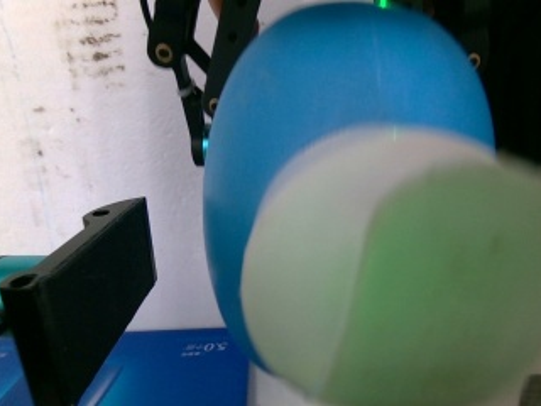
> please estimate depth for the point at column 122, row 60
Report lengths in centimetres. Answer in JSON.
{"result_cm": 27.2}
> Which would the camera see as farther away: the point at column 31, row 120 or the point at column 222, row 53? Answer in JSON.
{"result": "point at column 31, row 120"}
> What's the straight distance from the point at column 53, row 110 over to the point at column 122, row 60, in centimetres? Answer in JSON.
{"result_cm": 6.4}
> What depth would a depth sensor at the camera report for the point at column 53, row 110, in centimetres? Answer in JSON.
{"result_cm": 27.8}
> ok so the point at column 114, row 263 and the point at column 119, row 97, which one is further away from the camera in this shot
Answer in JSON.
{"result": "point at column 119, row 97"}
